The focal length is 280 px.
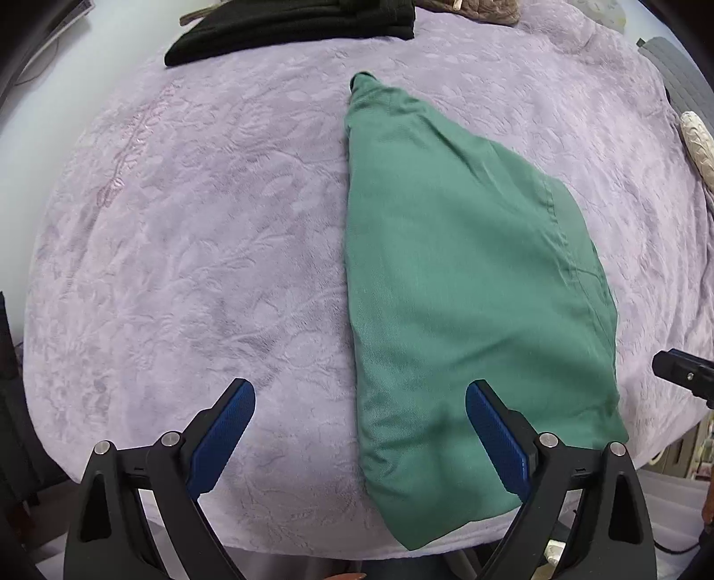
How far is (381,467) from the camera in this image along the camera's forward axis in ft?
0.47

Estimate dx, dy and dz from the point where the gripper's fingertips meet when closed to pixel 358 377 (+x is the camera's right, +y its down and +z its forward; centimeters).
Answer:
(0.0, 0.8, 2.9)

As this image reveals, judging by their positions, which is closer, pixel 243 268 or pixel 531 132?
pixel 243 268

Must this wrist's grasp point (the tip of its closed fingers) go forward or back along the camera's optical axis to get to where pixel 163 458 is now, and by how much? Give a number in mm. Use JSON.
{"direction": "back", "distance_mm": 76}

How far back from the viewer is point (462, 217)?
0.566 ft

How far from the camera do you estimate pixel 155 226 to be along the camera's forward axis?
0.22m

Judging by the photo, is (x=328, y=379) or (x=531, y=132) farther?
(x=531, y=132)

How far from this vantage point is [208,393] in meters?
0.19

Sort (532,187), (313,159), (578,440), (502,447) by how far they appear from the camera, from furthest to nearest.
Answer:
(313,159) > (532,187) > (578,440) > (502,447)

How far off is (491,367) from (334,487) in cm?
14.0

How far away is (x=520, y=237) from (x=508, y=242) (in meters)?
0.01

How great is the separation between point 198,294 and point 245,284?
0.146 ft

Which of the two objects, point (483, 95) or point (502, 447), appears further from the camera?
point (483, 95)

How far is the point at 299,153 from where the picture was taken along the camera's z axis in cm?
23.7

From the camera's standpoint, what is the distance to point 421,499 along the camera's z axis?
0.13 metres

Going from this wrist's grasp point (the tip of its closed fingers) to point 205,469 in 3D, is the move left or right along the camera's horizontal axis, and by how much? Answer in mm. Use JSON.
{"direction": "left", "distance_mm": 46}

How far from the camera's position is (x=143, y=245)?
214mm

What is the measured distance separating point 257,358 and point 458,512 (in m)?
0.18

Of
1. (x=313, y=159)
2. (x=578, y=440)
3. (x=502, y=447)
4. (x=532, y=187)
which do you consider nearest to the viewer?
(x=502, y=447)

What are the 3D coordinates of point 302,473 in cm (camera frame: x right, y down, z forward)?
(-4.1, 12.5, 17.5)

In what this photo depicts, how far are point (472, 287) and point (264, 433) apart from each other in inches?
7.07

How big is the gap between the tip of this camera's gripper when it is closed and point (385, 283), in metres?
0.06

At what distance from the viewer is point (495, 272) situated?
0.552 ft

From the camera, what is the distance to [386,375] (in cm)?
15.1

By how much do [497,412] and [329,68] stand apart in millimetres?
407

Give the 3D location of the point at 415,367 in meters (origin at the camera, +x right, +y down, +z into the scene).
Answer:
(0.032, 0.035, 0.151)

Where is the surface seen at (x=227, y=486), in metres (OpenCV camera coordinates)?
(-0.104, 0.146, 0.169)
